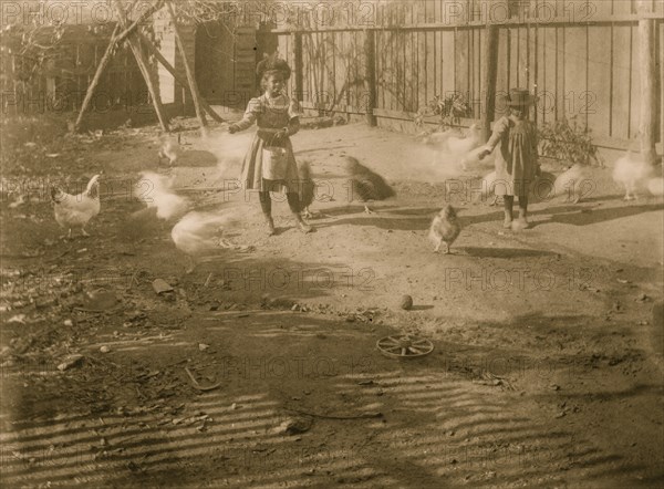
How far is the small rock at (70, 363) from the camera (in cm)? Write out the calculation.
Opposite edges: (59, 371), (81, 354)
Physical size ≈ 17.7 cm
Size in pixels = √((81 - 59)² + (371 - 354)²) = 28 px
Focal length ≈ 880 px
Distance = focal length × physical size / size in pixels = 880 × 17.7 / 28 = 556.3 cm
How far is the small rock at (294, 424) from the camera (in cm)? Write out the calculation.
Opposite edges: (276, 427), (312, 424)
Physical size ≈ 20.3 cm
Size in pixels = √((312 - 276)² + (427 - 424)²) = 36 px
Distance = focal length × physical size / size in pixels = 880 × 20.3 / 36 = 496.2 cm
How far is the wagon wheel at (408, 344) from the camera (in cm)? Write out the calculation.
Opposite edges: (375, 344), (434, 346)
Physical size ≈ 40.7 cm
Size in pixels = √((434 - 375)² + (346 - 344)²) = 59 px
Distance = focal length × physical size / size in pixels = 880 × 40.7 / 59 = 607.1 cm
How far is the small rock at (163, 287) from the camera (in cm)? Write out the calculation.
Opposite edges: (152, 287), (173, 287)
Physical size ≈ 18.0 cm
Size in pixels = 173 - 152 = 21 px
Distance = focal length × physical size / size in pixels = 880 × 18.0 / 21 = 754.3 cm
